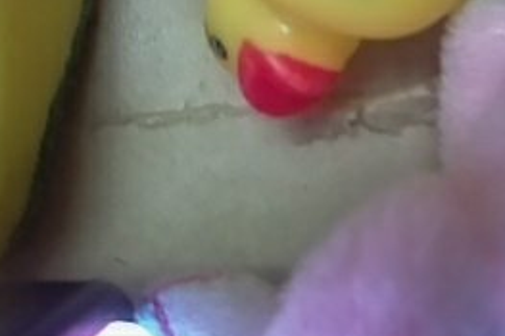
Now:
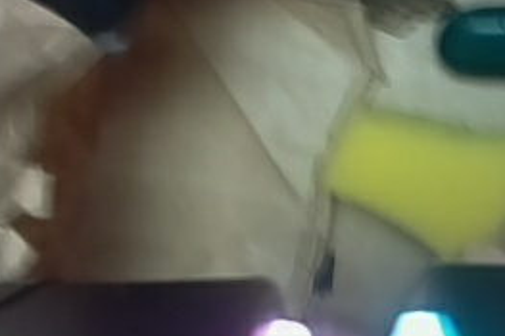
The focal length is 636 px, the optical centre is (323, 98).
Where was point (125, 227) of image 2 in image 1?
out of view
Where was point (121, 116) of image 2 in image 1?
out of view
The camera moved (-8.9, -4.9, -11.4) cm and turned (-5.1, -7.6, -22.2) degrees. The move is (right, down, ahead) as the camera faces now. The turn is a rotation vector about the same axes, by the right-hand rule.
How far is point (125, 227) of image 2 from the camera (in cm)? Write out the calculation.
In image 1: out of view, so can't triangulate
Depth by eye: about 22.9 cm
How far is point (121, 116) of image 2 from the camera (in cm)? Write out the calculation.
In image 1: out of view, so can't triangulate
Depth by eye: about 22.7 cm
